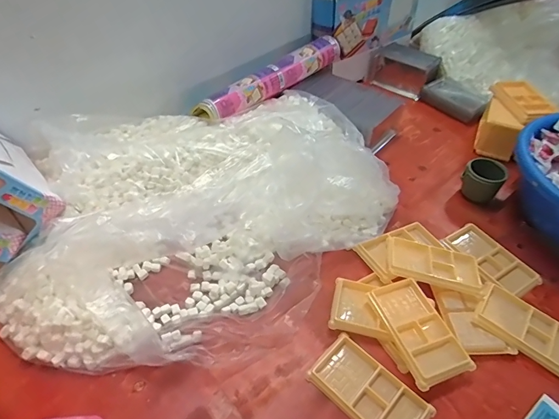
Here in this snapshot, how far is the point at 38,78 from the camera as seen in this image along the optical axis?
1.975 feet

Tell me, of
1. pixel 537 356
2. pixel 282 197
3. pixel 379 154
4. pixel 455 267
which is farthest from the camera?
pixel 379 154

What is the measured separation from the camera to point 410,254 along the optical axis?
0.606 m

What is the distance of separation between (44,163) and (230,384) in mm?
464

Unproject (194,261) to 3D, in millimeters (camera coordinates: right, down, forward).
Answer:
(-130, 80, 587)

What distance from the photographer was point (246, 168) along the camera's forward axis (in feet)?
2.145

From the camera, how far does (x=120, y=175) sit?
0.630 m

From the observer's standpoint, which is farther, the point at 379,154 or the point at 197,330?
the point at 379,154

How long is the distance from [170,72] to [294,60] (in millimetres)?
260

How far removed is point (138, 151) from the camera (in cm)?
64.4

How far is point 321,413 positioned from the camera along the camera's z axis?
17.94 inches

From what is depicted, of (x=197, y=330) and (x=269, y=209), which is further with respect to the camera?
(x=269, y=209)

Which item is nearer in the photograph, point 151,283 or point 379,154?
point 151,283

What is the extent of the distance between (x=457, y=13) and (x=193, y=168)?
840 mm

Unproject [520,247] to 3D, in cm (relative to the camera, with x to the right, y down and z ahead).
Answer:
(40.0, 6.2, 63.6)

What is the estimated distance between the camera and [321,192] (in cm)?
63.8

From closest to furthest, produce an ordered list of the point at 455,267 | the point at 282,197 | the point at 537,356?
the point at 537,356 < the point at 455,267 < the point at 282,197

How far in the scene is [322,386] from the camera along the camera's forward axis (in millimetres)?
469

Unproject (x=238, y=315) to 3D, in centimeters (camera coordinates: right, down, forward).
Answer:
(-5.7, 14.6, 52.9)

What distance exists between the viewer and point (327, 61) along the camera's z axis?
2.848 ft

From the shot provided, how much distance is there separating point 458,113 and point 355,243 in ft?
1.633

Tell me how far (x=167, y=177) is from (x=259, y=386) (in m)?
0.360

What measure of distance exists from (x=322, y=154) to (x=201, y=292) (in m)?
0.283
